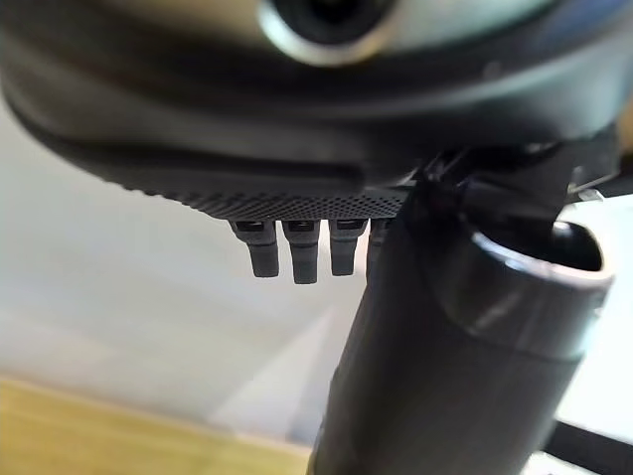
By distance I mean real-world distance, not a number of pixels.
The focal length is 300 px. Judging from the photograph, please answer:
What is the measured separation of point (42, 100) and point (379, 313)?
0.240 ft

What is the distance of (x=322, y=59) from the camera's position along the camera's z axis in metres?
0.045

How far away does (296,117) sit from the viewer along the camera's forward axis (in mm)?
49

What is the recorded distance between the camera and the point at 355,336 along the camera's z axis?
7.6cm

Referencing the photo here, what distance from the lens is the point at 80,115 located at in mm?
55

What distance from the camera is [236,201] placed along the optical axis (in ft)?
0.256

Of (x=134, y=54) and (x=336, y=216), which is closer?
(x=134, y=54)

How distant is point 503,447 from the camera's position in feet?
0.194

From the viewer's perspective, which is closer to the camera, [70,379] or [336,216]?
[336,216]

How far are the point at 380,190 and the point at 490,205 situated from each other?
24 millimetres

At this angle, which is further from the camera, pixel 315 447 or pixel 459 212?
pixel 315 447

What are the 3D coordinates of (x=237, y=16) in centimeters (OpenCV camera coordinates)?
(-1.1, -3.0, 4.3)

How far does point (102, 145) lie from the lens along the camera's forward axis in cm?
5.8

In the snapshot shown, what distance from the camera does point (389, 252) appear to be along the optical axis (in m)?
0.064

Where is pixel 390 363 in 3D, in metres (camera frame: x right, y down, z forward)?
(0.016, 0.027, 0.064)

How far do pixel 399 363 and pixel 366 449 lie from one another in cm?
2.8

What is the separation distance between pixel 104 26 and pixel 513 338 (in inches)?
3.11

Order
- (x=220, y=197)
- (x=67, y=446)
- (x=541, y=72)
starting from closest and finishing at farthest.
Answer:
(x=541, y=72), (x=220, y=197), (x=67, y=446)

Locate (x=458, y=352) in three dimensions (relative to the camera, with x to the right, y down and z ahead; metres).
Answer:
(0.027, 0.022, 0.055)

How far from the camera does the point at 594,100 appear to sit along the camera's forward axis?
0.148 ft

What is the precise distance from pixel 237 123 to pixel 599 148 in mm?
63

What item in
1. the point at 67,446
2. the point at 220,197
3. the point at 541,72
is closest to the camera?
the point at 541,72
